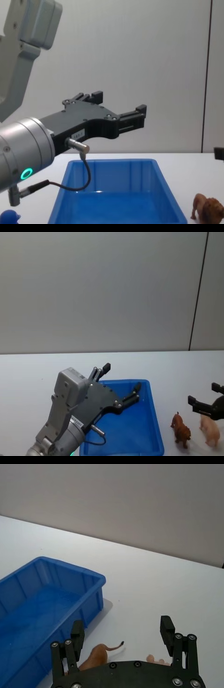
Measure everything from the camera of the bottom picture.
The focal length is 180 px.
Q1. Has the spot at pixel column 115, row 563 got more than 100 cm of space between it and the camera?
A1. no

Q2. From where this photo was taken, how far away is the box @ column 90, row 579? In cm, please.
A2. Roughly 35.0 cm from the viewpoint.

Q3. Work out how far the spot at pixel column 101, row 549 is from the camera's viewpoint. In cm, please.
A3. Looks like 55.8 cm.

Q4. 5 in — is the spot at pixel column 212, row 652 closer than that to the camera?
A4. no

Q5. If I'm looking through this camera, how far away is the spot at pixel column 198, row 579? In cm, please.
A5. The spot at pixel column 198, row 579 sits about 42.1 cm away.

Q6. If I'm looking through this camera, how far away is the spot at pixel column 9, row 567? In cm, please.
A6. I'd say 51.5 cm.

